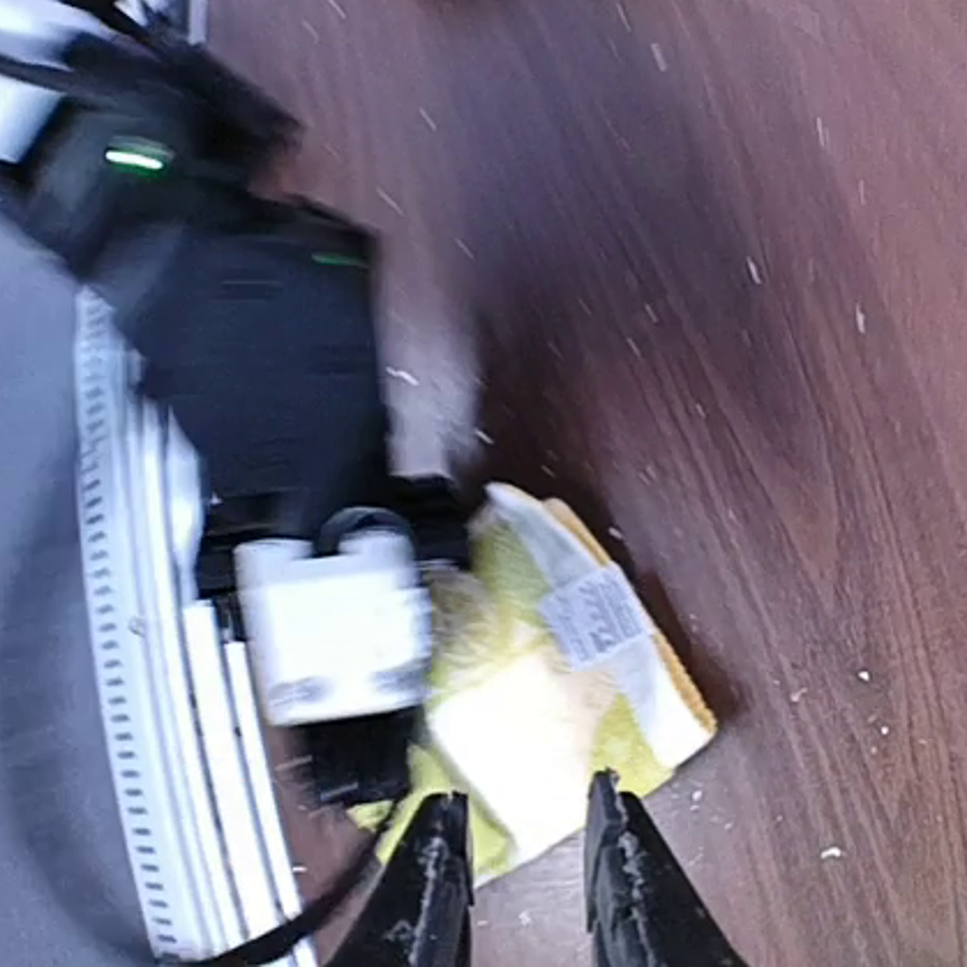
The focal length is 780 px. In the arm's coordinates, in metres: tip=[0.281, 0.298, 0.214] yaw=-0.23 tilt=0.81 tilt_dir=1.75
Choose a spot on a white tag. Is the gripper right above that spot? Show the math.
White tag: at (594, 619)
Going straight down, the gripper lands at: (738, 710)
Offset right in the picture ≈ -0.051 m
Offset up in the picture ≈ 0.037 m
Picture right, in the arm's axes = (cos(yaw), sin(yaw)) = (cos(-0.23), sin(-0.23)) = (0.974, -0.228)
Picture up, in the arm's axes = (-sin(yaw), cos(yaw)) = (0.228, 0.974)
Move = offset right × picture right + offset up × picture up = -0.051 × (0.974, -0.228) + 0.037 × (0.228, 0.974) = (-0.041, 0.048) m
Goal = tip + move = (0.281, 0.298) + (-0.041, 0.048) = (0.240, 0.346) m
Distance to move = √((-0.041)² + 0.048²) = 0.063 m
Lined up (within 0.02 m)? 0.063 ≥ 0.02, so no
